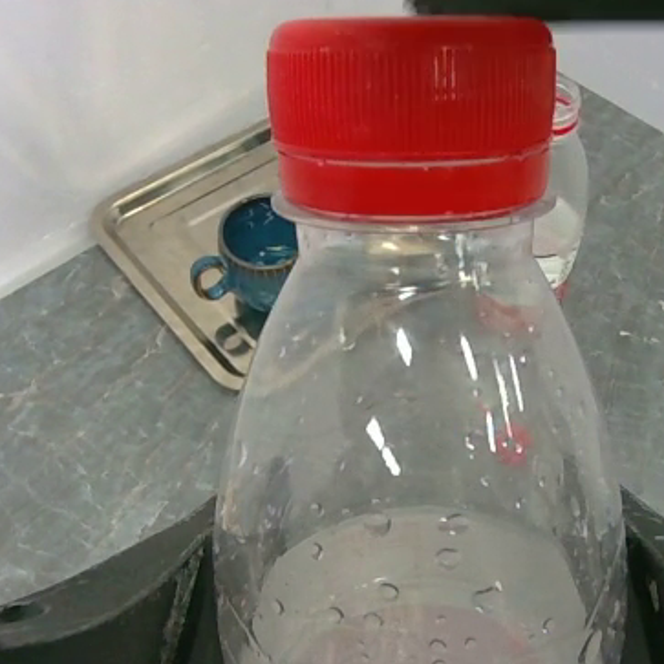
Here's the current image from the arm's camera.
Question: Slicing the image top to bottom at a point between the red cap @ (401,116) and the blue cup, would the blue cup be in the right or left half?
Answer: left

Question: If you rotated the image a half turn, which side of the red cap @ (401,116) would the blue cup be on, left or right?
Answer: right

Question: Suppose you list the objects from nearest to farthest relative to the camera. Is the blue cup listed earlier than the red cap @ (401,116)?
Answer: no

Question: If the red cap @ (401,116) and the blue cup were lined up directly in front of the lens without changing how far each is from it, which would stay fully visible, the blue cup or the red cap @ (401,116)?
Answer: the red cap

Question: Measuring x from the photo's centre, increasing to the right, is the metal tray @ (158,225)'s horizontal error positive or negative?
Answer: negative

